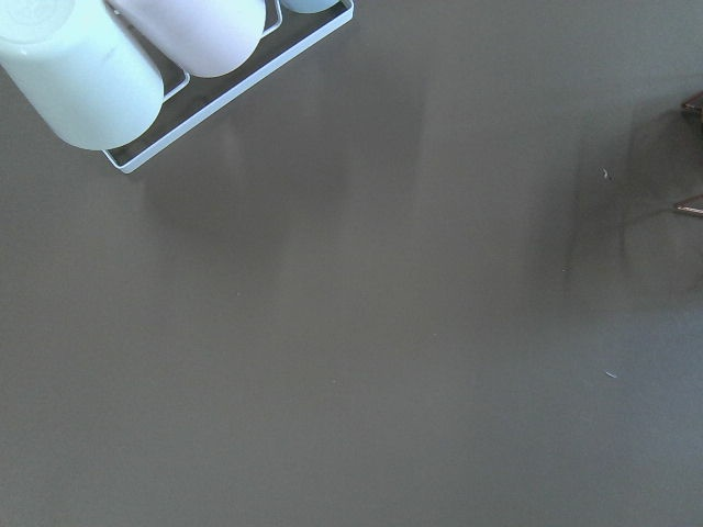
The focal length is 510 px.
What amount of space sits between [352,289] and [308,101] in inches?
6.20

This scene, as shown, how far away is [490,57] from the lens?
1.412 feet

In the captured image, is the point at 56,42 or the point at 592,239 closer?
the point at 56,42

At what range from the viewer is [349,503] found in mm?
383

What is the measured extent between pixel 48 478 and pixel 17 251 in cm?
17.0

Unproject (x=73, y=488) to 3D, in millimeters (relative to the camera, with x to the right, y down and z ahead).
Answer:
(-204, 162, 372)

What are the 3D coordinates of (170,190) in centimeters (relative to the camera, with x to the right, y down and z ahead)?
(-14.2, -6.0, 40.2)

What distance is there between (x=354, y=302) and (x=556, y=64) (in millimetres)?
266

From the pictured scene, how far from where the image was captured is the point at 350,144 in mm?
415

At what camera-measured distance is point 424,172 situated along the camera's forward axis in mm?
416

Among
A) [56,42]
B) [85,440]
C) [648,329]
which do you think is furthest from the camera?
[648,329]

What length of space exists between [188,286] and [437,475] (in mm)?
240

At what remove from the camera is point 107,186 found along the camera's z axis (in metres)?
0.40

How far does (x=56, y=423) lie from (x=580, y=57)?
1.677 ft

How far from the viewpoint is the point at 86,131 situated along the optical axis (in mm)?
293

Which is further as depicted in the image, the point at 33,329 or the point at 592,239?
the point at 592,239

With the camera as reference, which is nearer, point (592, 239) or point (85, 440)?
point (85, 440)

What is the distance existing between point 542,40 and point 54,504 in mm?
532

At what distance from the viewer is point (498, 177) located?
1.375 ft

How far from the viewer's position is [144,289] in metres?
0.39

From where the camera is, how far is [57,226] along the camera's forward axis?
39.3 centimetres

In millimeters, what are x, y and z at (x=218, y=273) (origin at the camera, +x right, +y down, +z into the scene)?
(-104, 6, 397)

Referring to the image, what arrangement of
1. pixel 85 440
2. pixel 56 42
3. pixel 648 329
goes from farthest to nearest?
pixel 648 329, pixel 85 440, pixel 56 42
